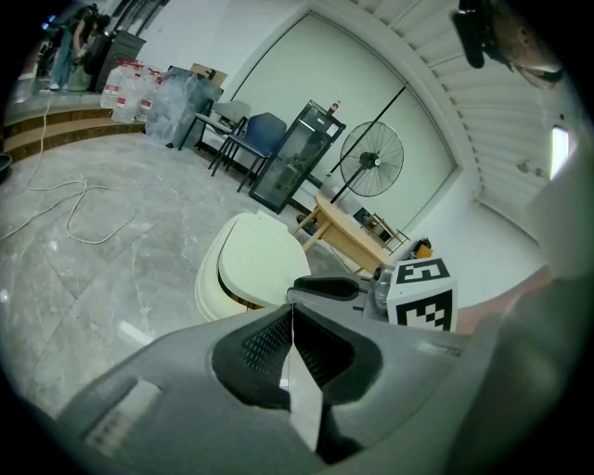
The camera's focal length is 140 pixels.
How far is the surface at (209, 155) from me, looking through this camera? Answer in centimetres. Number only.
150.8
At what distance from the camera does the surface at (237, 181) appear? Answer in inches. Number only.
57.0
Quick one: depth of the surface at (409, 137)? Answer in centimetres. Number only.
151.0
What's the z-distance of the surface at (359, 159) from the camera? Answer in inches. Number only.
50.1
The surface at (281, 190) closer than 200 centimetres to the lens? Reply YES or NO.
YES
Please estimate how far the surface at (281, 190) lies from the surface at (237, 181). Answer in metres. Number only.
0.552
